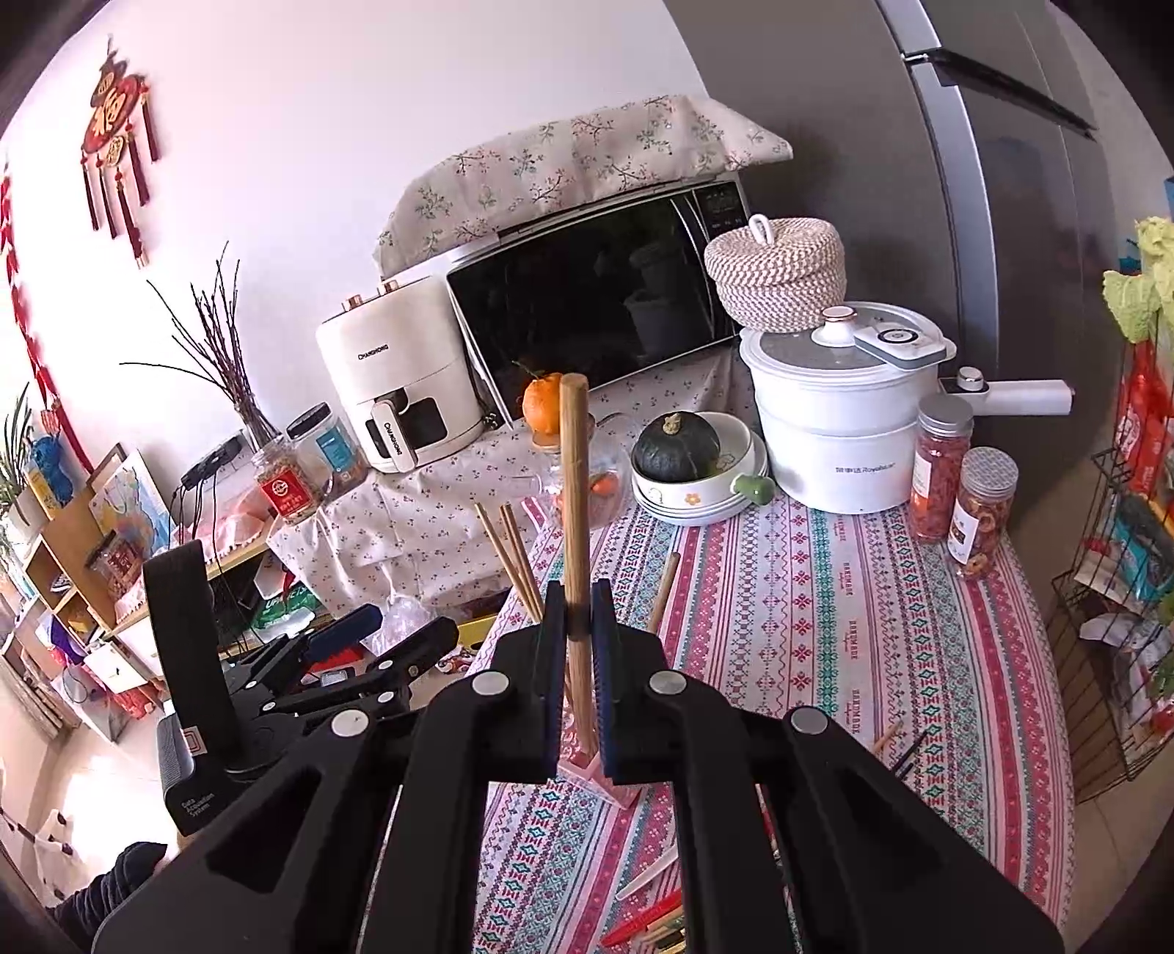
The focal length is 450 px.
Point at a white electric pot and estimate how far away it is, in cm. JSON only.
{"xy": [837, 392], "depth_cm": 35.1}
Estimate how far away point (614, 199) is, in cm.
53.1
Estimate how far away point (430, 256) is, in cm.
48.2
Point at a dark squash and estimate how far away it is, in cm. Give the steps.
Pixel: (679, 448)
Endpoints: (635, 446), (719, 446)
Span in pixels = 719 - 635 = 84 px
Physical span ~ 9.8 cm
Distance from the camera = focal length * physical span / span in pixels = 450 * 9.8 / 84 = 52.5 cm
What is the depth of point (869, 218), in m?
0.489
